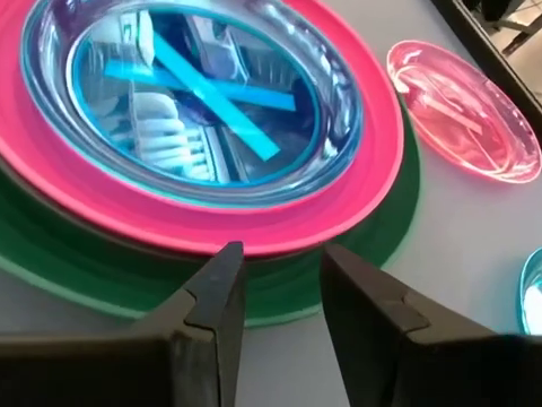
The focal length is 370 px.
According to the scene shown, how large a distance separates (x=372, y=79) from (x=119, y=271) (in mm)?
164

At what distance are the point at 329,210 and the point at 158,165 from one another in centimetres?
6.7

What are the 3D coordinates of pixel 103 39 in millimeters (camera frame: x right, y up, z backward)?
(-74, 72, -156)

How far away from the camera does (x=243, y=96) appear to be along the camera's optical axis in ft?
0.577

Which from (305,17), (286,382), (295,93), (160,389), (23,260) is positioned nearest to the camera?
(160,389)

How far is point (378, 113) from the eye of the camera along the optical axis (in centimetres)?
18.9

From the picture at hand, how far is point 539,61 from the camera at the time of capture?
3442mm

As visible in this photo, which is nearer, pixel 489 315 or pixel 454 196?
pixel 489 315

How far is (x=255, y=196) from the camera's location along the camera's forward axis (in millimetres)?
137

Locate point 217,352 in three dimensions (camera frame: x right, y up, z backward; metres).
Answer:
(-0.009, -0.026, -0.063)

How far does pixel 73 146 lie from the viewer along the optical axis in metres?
0.118

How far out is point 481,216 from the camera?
0.268 m

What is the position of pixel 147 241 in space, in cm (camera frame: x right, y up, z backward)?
(-3.7, -1.1, -10.9)

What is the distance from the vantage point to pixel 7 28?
135 mm

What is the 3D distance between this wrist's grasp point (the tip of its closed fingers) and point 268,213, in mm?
27

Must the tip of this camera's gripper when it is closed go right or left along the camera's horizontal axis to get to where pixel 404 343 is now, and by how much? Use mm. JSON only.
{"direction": "right", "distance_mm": 18}

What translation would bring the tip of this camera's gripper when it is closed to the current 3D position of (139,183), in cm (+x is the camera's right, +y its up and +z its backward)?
(-4.8, 2.6, -1.2)

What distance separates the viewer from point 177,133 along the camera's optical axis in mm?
151

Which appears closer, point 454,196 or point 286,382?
point 286,382

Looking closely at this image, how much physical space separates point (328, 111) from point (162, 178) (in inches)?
3.58

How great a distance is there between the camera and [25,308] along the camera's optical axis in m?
0.122

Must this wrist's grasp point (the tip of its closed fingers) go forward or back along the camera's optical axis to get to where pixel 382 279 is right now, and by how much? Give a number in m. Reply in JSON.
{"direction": "back", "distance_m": 0.027}

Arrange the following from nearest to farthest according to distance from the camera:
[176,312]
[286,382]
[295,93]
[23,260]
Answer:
[176,312]
[23,260]
[286,382]
[295,93]

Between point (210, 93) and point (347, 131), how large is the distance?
6.5 cm

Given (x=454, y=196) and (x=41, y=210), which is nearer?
(x=41, y=210)

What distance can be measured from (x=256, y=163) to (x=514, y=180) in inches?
9.25

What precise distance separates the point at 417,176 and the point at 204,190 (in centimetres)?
11.6
